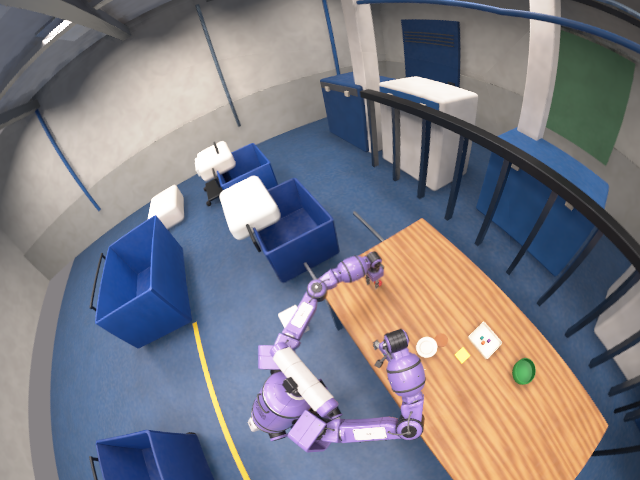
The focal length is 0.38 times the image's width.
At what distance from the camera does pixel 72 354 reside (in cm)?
225.5

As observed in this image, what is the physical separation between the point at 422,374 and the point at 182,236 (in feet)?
12.900

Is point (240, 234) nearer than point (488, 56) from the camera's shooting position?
Yes

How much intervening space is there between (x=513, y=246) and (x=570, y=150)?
246.0 cm

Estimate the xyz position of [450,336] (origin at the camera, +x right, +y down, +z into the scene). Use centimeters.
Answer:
(72.7, 53.7, 113.9)

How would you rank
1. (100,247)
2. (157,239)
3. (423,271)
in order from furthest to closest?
(100,247), (157,239), (423,271)

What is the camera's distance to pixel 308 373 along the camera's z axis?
2.597 ft

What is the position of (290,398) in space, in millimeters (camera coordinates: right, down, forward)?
(-115, 617, 798)

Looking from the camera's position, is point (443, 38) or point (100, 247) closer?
point (443, 38)

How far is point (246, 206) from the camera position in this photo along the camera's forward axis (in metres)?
2.421

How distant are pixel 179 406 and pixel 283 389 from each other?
198.3cm

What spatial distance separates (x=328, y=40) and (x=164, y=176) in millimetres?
4979

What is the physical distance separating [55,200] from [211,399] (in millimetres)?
5991

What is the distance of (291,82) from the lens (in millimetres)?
4688

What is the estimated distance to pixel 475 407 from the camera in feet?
2.766

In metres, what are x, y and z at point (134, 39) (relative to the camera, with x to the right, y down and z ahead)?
(-3.555, -3.842, 2.474)

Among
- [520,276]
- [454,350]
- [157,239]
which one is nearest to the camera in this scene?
[454,350]

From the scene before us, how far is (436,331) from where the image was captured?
1.180 meters

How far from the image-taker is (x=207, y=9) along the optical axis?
9.223 ft

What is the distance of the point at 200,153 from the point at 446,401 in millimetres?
4472

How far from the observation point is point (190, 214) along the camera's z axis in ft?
12.875

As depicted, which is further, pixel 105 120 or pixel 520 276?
pixel 105 120

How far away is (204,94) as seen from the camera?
13.218 ft
